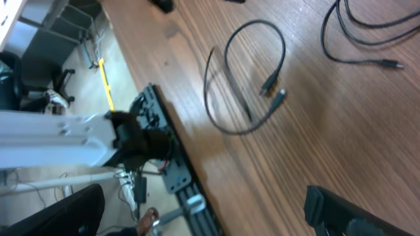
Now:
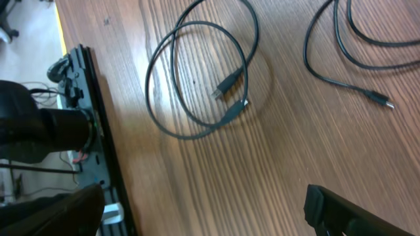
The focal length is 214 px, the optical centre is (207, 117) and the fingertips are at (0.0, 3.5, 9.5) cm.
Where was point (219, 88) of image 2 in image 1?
[264, 87]
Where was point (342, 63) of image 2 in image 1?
[354, 46]
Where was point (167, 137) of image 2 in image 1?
[229, 137]
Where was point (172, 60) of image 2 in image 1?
[222, 77]
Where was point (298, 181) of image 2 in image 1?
[344, 142]
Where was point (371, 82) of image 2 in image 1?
[381, 53]
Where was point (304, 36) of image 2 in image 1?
[319, 35]
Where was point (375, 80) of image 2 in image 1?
[384, 52]
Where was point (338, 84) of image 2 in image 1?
[355, 61]
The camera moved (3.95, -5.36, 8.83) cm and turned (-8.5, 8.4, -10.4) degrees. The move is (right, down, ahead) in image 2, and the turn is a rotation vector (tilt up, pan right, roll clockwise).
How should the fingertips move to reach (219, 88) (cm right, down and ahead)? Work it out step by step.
In image 1: (264, 87)
Lens distortion: small
With the camera's turn undone = (264, 87) rotated by (8.5, -8.4, 10.4) degrees = (240, 63)
Shift in y = 63 - 88 = -25 px
Pixels from centre = 63 - 117 = -54 px
Depth = (focal length * move down - pixels from centre * move ahead) / shift = (214 * (-5.36) - (-54) * 8.83) / (-25) = (-1147.04 - (-476.82)) / (-25) = -670.22 / (-25) = 26.8 cm
Right of the camera = (x - centre x) * depth / focal length = (219 - 207) * 26.8 / 214 = 1.5 cm
Down from the camera = (y - centre y) * depth / focal length = (88 - 117) * 26.8 / 214 = -3.6 cm
From the fingertips = (right, down, depth) - fingertips = (1.5, -3.6, 26.8) - (0.0, 3.5, 9.5) = (1.5, -7.1, 17.3) cm
Is that point where the fingertips would close? no
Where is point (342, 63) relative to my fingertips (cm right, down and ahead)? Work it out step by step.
In image 1: (354, 46)
Lens distortion: small
With the camera's turn undone = (354, 46) rotated by (8.5, -8.4, 10.4) degrees = (330, 42)
Shift in y = 42 - 63 = -21 px
Pixels from centre = 42 - 117 = -75 px
Depth = (focal length * move down - pixels from centre * move ahead) / shift = (214 * (-5.36) - (-75) * 8.83) / (-21) = (-1147.04 - (-662.25)) / (-21) = -484.79 / (-21) = 23.1 cm
Right of the camera ≈ 14.7 cm
Down from the camera ≈ -6.0 cm
From the fingertips = (right, down, depth) - fingertips = (14.7, -6.0, 23.1) - (0.0, 3.5, 9.5) = (14.7, -9.5, 13.6) cm
Is that point where the fingertips would close? no
